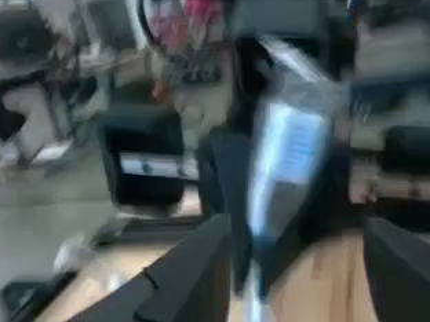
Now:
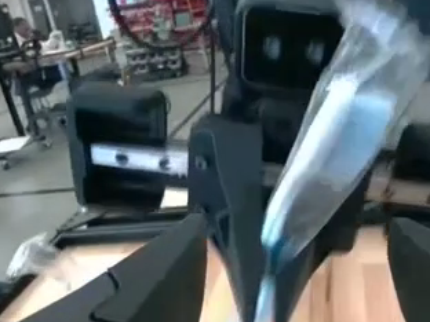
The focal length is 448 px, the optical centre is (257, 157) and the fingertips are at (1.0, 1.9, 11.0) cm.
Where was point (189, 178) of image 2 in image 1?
[201, 182]
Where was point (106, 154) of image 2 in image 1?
[134, 164]
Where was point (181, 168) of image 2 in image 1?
[195, 174]
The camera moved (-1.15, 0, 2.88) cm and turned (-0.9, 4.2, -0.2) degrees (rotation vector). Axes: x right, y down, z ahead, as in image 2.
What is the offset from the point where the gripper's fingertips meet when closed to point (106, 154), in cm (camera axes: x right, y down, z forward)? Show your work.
In image 1: (134, 164)
Lens distortion: small
With the camera's turn undone = (134, 164) rotated by (0.9, -4.2, 0.2) degrees = (98, 157)
Shift in x = 98 - 106 = -8 px, too small to triangulate
Depth: about 20.4 cm
Right of the camera = (x - centre x) * depth / focal length = (106 - 257) * 20.4 / 448 = -6.9 cm
Down from the camera = (y - centre y) * depth / focal length = (154 - 157) * 20.4 / 448 = -0.1 cm
From the fingertips = (right, down, depth) - fingertips = (-6.9, -0.1, 20.4) - (1.0, 1.9, 11.0) = (-7.9, -2.0, 9.4) cm
If I closed now, would that point be between the fingertips? no
